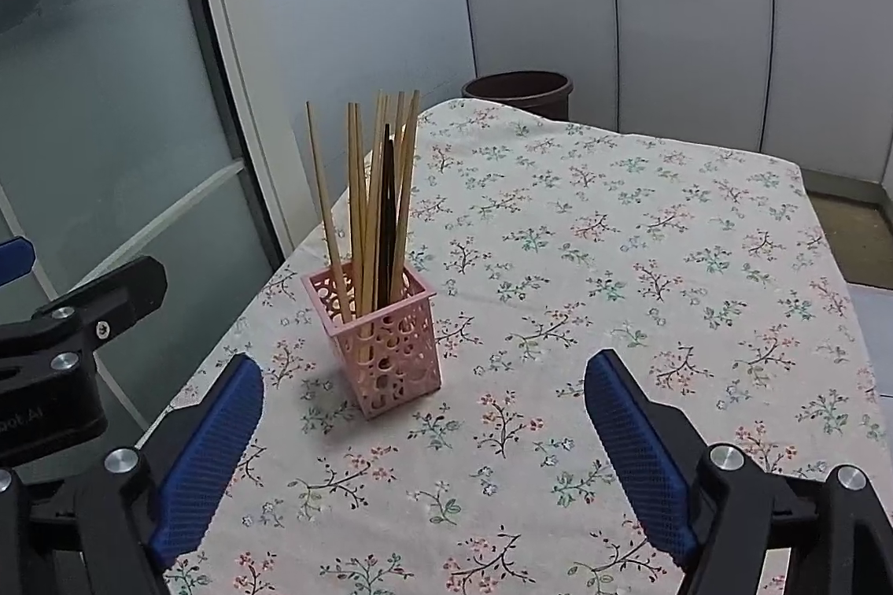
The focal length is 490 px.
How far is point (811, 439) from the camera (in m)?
0.25
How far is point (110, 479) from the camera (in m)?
0.07
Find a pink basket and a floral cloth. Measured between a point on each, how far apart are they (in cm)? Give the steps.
Pink basket: pixel (387, 352), depth ≈ 33.4 cm
Floral cloth: pixel (448, 565), depth ≈ 24.9 cm
Difference across the image ≈ 12.8 cm
Depth difference = 33.4 − 24.9 = 8.5 cm
Straight-line distance = √(difference across the image² + depth difference²) = √(12.8² + 8.5²) = 15.4 cm
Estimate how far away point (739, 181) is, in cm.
55.3
